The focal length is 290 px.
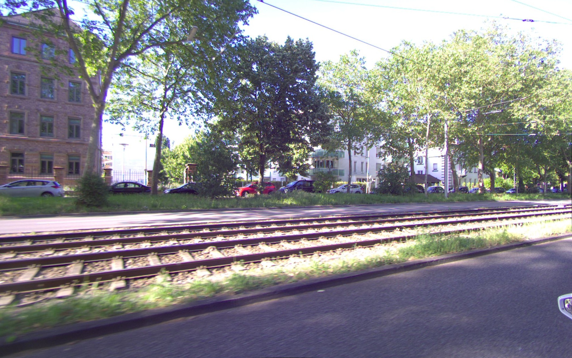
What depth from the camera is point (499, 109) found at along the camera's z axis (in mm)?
39343

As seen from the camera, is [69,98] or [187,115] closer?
[187,115]

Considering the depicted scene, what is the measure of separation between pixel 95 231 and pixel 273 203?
1250cm

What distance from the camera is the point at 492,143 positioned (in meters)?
47.9

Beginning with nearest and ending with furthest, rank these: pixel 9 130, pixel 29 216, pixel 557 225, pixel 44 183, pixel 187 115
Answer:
pixel 557 225, pixel 29 216, pixel 44 183, pixel 187 115, pixel 9 130

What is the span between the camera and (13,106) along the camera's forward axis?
2918 cm

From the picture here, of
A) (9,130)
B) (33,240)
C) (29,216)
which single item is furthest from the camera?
(9,130)

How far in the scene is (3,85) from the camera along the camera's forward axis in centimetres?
2879

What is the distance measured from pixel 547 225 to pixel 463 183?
67.9 meters

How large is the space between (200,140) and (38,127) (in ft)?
81.3

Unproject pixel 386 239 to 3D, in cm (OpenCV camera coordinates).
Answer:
(261, 149, 782)

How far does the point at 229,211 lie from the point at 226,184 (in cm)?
813

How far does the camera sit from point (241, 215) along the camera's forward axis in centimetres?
1256

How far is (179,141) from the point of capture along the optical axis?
72829mm

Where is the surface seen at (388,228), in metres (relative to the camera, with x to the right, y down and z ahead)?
(3.43, 1.56, 10.08)

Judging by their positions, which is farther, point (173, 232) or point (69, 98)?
point (69, 98)

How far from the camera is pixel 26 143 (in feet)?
97.3

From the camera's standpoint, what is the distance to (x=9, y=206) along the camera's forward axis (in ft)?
44.6

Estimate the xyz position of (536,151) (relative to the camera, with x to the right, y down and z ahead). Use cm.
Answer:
(3683, -426, 4360)

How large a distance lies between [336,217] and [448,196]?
23.5m

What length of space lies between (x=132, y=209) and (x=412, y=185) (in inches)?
1056

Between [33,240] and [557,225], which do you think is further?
[557,225]

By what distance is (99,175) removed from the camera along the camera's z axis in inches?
622
